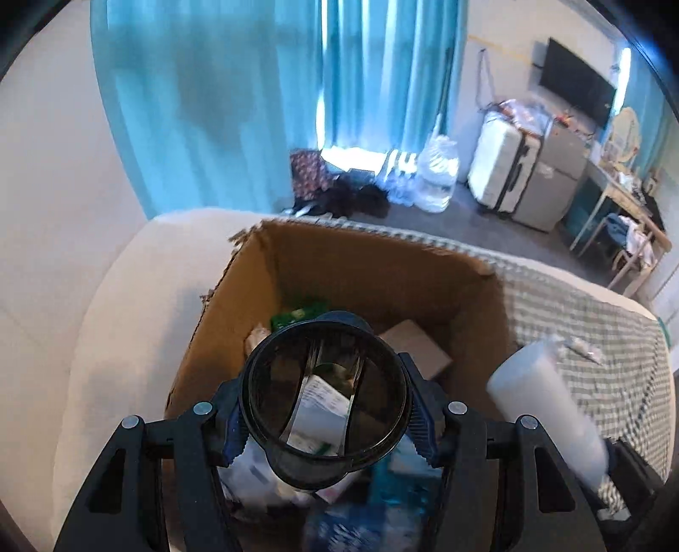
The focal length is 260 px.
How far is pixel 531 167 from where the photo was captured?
41.51 inches

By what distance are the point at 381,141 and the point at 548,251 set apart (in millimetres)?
1413

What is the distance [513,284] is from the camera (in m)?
0.317

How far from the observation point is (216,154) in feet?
2.046

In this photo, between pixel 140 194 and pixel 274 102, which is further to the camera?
pixel 274 102

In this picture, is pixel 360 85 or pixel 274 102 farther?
pixel 360 85

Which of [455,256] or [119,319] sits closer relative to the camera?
[455,256]

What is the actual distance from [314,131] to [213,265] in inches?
60.97

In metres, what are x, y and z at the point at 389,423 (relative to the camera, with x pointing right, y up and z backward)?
(0.023, -0.050, -0.087)

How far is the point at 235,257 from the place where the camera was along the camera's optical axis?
184 millimetres

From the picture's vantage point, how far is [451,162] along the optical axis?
1143mm

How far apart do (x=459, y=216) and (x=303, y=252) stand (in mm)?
1500

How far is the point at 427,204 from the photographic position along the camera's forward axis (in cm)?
135.8

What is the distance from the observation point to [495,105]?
1.105 m

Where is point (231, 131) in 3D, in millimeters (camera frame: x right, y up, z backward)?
(-289, 471, -634)

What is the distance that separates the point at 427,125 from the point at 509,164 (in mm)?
641

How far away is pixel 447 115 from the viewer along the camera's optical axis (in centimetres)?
130.4

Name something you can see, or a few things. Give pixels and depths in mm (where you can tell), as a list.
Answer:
- dark round transparent cup (324,399)
- open cardboard box (374,254): 207 mm
